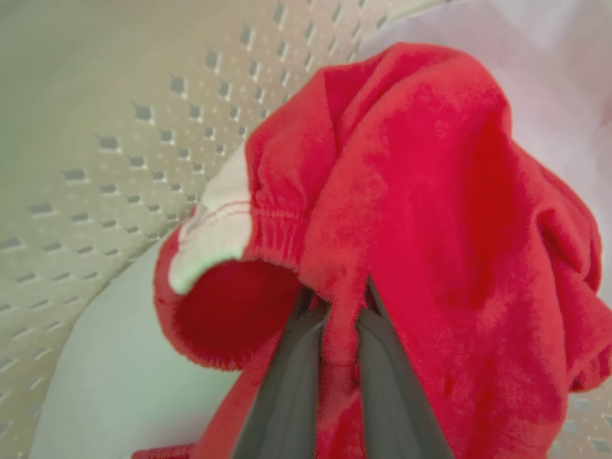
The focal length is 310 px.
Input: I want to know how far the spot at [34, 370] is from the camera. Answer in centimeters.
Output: about 13.0 cm
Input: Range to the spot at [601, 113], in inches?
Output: about 4.7 in
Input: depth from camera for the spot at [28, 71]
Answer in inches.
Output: about 2.7 in
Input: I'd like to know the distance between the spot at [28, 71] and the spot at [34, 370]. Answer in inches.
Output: about 4.8 in
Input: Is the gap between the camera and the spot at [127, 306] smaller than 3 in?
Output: no
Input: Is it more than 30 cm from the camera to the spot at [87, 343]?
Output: no
